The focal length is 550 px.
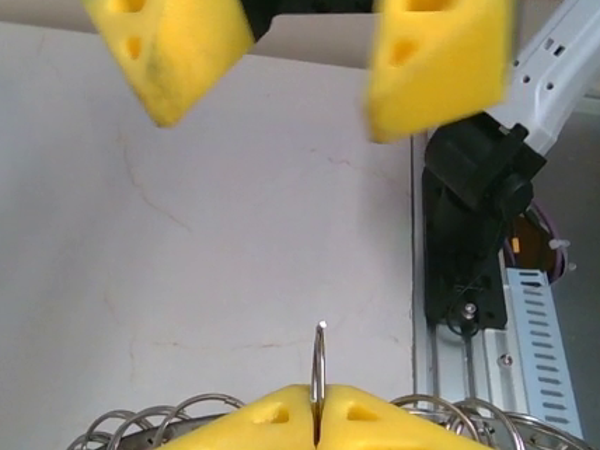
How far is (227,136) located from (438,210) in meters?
0.259

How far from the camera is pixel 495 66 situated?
113 mm

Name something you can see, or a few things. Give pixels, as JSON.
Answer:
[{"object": "thin ring", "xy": [317, 358]}]

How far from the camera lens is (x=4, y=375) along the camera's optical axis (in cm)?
42.5

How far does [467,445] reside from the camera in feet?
0.233

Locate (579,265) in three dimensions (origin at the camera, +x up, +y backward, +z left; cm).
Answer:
(-4.0, -53.3, -27.4)

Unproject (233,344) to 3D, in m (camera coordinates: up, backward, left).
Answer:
(-0.097, -0.454, 0.054)

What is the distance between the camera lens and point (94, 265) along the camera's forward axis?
0.498m

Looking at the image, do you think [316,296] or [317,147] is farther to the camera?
[317,147]

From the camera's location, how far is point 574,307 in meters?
0.500

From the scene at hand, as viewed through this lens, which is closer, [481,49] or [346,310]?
[481,49]

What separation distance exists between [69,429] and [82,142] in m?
0.322

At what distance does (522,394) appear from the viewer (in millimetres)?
439

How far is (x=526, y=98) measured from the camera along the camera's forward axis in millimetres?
409

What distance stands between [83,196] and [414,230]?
0.332 m

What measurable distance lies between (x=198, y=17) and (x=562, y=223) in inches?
20.60

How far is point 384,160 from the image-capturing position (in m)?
0.616

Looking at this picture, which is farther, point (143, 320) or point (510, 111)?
point (143, 320)
